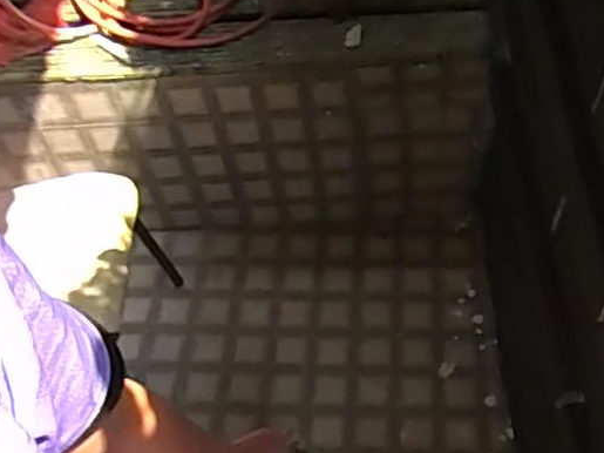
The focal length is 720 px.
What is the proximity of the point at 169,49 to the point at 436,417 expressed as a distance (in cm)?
100.1

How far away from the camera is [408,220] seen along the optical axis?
1.97 m

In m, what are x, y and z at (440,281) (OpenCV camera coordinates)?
(0.360, 0.141, 1.824)

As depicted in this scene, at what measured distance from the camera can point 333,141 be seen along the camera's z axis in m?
1.71

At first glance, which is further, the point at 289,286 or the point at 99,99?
the point at 289,286

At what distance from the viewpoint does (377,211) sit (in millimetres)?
1878

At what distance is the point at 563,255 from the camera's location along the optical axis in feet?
7.37

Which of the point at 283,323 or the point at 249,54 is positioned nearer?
the point at 249,54

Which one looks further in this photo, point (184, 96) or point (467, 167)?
point (467, 167)

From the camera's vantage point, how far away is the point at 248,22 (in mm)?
1625

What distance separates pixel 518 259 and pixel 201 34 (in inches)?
50.04

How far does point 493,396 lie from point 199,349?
715mm

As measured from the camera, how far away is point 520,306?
7.755ft

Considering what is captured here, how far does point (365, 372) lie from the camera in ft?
5.55

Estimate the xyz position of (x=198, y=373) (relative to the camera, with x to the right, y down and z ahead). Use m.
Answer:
(-0.244, 0.354, 1.723)

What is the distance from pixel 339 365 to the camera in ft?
5.58

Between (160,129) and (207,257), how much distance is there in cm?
42.0

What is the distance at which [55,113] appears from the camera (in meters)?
1.60

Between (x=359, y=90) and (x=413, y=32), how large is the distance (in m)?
0.18

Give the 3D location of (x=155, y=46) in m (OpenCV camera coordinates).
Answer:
(-0.301, -0.373, 1.583)

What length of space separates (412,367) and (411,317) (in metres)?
0.13
